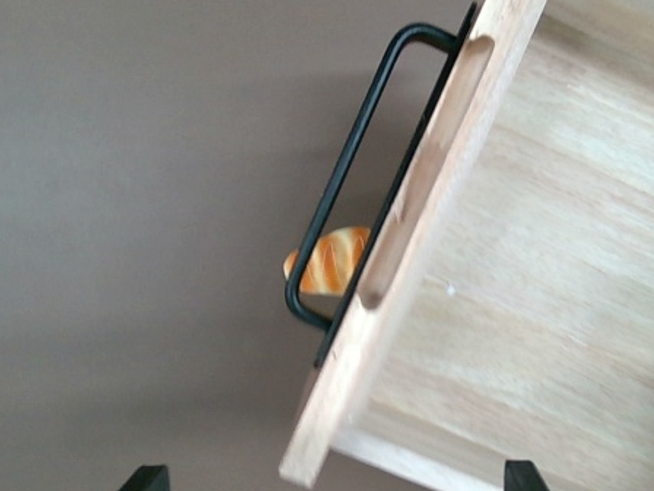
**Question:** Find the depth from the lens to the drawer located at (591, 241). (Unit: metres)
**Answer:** The drawer located at (591, 241) sits about 0.343 metres away.

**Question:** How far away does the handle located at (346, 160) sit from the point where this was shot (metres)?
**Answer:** Around 0.296 metres.

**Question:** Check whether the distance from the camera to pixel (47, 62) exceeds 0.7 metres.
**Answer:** no

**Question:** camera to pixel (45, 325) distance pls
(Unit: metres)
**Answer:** Roughly 0.567 metres.

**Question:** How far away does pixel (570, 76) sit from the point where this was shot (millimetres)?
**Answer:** Approximately 339 millimetres.

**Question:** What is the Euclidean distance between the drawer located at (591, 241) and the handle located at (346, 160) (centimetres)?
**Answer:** ~16.8 centimetres

